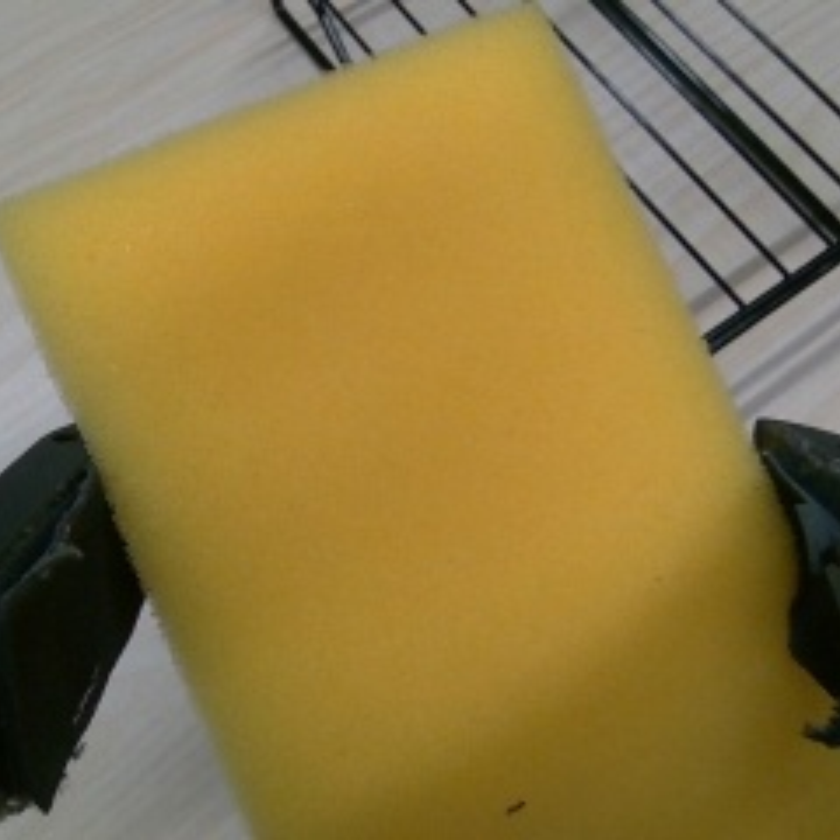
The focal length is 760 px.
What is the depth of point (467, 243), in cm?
8.0
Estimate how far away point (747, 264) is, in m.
0.25
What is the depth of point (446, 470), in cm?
7.9
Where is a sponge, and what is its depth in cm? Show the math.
Location: (425, 456)
Edges: (176, 651), (731, 407)
Size in pixels = sqrt((731 - 176)**2 + (651 - 407)**2) = 606 px
Actual size ~ 6.6 cm
Depth = focal length * actual size / size in pixels = 760 * 6.6 / 606 = 8.3 cm
